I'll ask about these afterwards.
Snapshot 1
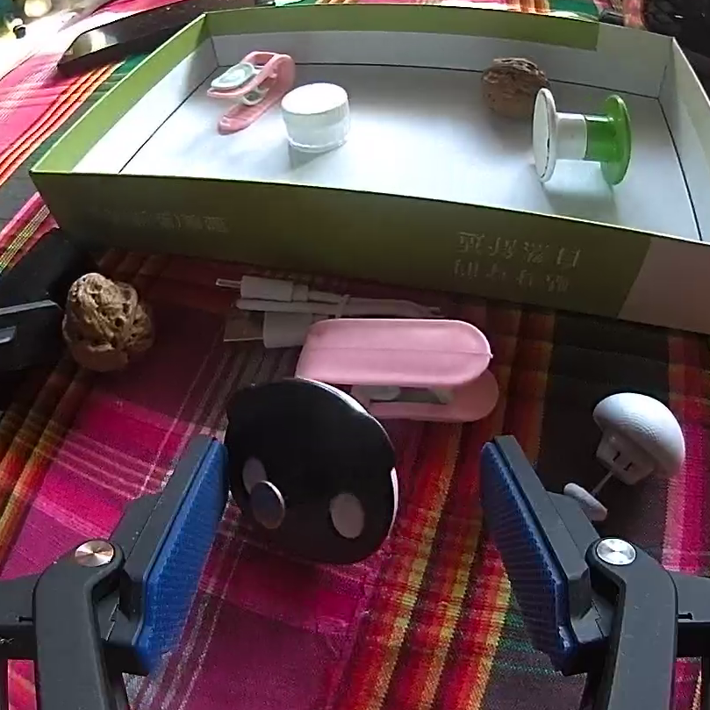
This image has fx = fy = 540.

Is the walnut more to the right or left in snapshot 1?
Left.
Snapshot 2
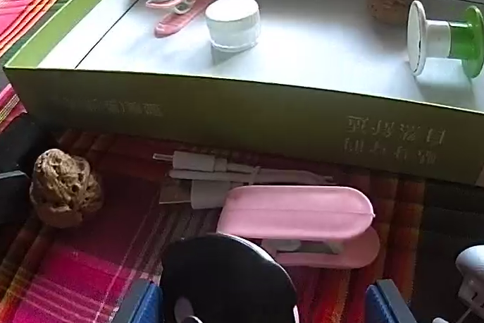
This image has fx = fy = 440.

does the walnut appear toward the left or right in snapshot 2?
Left.
